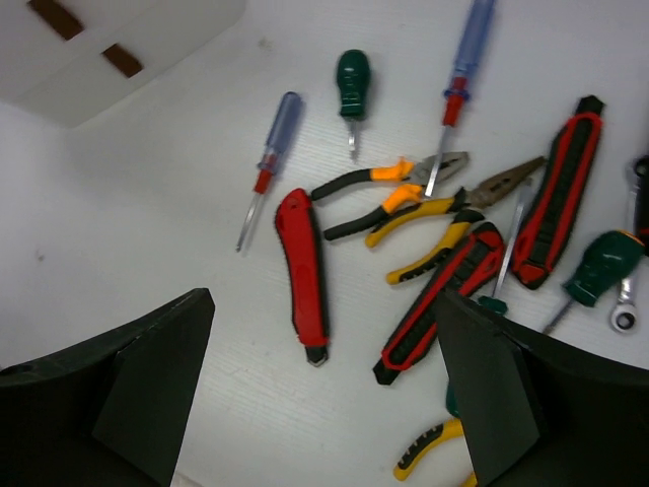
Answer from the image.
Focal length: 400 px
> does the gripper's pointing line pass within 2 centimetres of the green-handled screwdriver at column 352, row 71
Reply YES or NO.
NO
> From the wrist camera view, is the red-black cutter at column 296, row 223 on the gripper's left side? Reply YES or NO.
YES
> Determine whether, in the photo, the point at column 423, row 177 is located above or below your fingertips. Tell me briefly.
In the photo, the point at column 423, row 177 is above the fingertips.
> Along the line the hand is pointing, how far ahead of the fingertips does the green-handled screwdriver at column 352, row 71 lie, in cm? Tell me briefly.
That'd be 26.1 centimetres.
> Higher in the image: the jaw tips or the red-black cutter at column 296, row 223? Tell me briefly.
In the image, the red-black cutter at column 296, row 223 appears higher than the jaw tips.
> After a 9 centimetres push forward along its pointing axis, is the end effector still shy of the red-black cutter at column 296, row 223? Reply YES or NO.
YES
